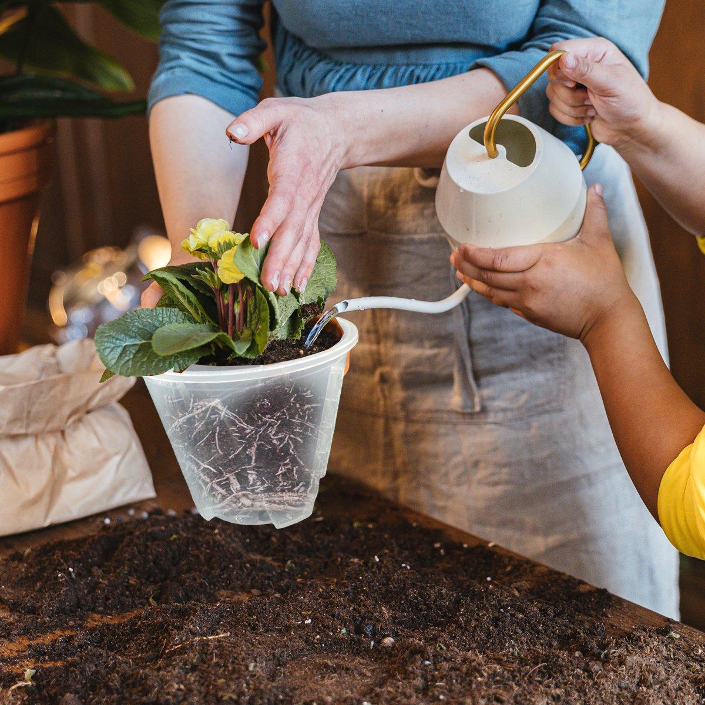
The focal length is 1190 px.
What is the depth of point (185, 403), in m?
0.81
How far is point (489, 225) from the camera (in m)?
0.93
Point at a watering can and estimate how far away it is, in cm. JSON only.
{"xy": [500, 192], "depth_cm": 90.6}
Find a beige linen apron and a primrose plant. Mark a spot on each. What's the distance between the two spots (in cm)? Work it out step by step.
Beige linen apron: at (489, 395), depth ≈ 118.2 cm
Primrose plant: at (211, 309), depth ≈ 86.1 cm
Offset across the image ≈ 24.9 cm
Depth offset = 118.2 - 86.1 = 32.1 cm
Total distance = √(offset across the image² + depth offset²) = √(24.9² + 32.1²) = 40.6 cm
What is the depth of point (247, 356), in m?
0.81
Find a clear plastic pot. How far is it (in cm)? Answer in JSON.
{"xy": [254, 433], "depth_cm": 82.2}
